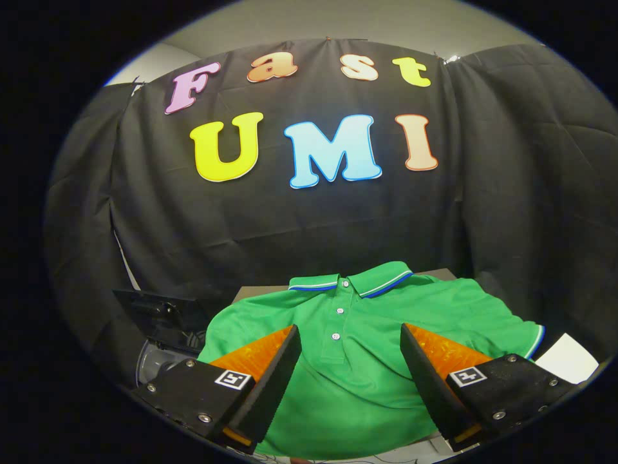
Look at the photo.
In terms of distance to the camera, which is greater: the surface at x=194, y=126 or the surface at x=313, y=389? The surface at x=194, y=126
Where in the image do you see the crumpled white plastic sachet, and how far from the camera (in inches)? Not in this picture
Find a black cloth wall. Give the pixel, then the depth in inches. x=515, y=193, 19.4 in
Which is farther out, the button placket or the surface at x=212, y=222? The surface at x=212, y=222
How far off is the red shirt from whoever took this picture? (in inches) Not in frame
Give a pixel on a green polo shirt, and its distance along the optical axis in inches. x=354, y=374, 5.9 in
